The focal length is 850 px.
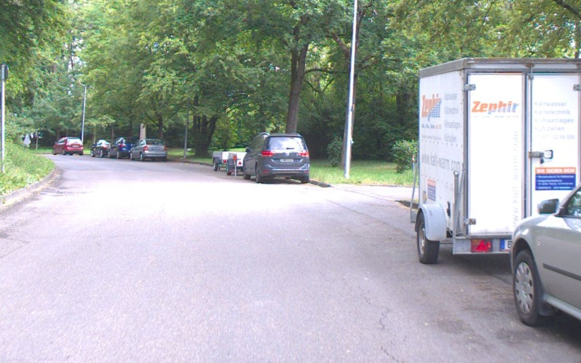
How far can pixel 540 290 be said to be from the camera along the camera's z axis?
697 cm

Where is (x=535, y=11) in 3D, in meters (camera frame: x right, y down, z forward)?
(5.35, -3.55, 18.34)

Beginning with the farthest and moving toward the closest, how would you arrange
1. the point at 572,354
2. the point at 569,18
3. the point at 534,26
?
the point at 534,26 → the point at 569,18 → the point at 572,354

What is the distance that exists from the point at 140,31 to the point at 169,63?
5.60m

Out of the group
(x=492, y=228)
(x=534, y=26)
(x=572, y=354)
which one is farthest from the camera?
(x=534, y=26)

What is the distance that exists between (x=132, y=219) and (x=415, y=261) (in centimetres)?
645

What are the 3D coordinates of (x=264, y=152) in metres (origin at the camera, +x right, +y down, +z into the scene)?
(-0.85, -0.91, 28.23)

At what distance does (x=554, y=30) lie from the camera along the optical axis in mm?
15876

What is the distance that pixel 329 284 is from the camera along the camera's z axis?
894 cm

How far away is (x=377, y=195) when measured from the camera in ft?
68.6

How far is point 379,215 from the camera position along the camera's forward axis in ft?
52.3

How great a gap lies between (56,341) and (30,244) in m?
5.65

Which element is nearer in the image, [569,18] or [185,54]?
[569,18]

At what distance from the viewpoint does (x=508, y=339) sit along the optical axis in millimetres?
6710

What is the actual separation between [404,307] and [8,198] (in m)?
12.2

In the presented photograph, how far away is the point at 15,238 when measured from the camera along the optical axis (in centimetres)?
1259

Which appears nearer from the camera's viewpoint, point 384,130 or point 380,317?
point 380,317

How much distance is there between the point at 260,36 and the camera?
129 feet

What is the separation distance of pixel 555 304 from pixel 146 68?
5110 cm

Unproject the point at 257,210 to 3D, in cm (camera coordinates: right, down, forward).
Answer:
(-65, 54, 1687)

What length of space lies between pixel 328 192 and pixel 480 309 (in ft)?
48.8

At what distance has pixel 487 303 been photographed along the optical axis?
26.6 feet

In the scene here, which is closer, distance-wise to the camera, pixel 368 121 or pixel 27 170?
pixel 27 170
